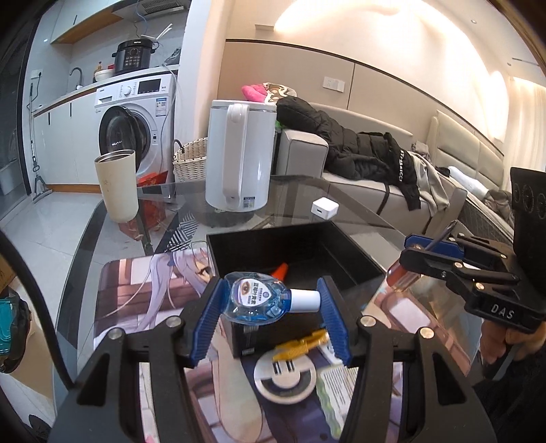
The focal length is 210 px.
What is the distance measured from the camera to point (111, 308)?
186mm

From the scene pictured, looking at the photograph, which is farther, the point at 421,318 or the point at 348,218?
the point at 348,218

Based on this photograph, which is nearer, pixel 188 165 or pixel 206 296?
pixel 206 296

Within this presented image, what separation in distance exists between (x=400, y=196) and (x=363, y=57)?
121.9cm

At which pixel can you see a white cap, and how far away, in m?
(305, 301), 0.109 m

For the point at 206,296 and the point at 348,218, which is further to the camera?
the point at 348,218

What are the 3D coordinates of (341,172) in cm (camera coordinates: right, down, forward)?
(35.4, -27.4, 100.3)

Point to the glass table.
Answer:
(362, 211)

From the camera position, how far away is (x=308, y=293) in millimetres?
112

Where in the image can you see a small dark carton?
(244, 336)

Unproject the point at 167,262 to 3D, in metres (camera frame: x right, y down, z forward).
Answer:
(-0.152, 0.052, 0.274)

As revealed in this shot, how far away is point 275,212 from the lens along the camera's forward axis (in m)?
0.446

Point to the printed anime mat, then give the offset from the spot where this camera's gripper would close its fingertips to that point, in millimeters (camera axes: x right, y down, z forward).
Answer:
(143, 290), offset (-165, 47, 94)

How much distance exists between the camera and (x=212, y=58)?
0.972 meters

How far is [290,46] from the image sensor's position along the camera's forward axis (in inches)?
45.24

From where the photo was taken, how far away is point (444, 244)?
13.8 centimetres

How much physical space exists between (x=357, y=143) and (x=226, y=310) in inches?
51.22

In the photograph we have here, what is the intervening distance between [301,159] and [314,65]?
100.6 cm

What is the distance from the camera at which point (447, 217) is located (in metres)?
1.080

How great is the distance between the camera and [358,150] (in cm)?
111.9

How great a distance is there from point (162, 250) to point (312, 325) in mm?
245
